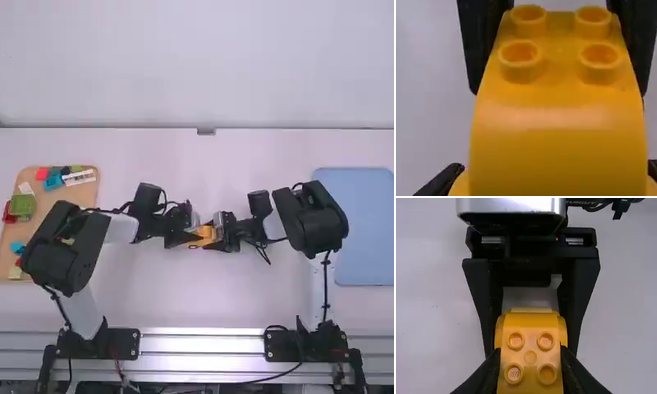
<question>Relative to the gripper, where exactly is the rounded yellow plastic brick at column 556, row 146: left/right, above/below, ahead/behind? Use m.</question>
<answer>0.001 meters to the left; 0.037 meters up; 0.028 meters back</answer>
